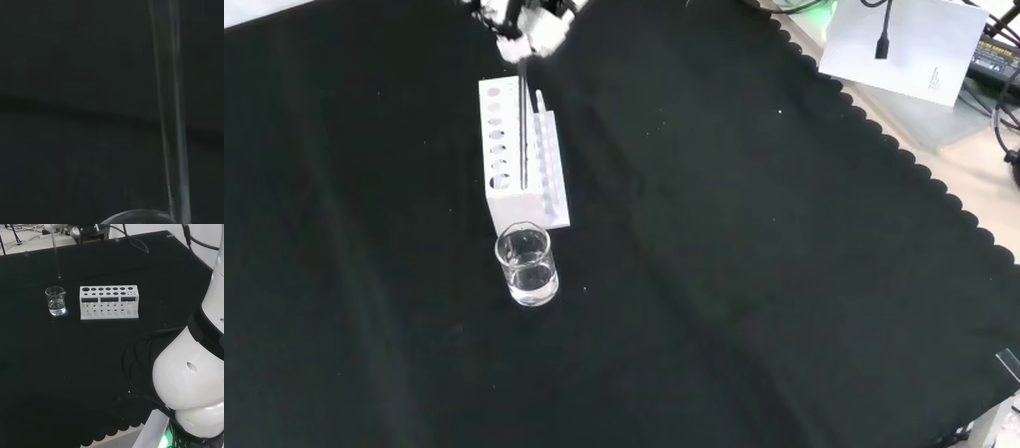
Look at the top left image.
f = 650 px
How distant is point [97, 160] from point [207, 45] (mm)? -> 182
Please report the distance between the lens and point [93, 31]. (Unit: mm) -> 669
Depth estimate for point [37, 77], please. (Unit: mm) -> 619
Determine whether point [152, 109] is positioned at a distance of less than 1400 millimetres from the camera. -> yes
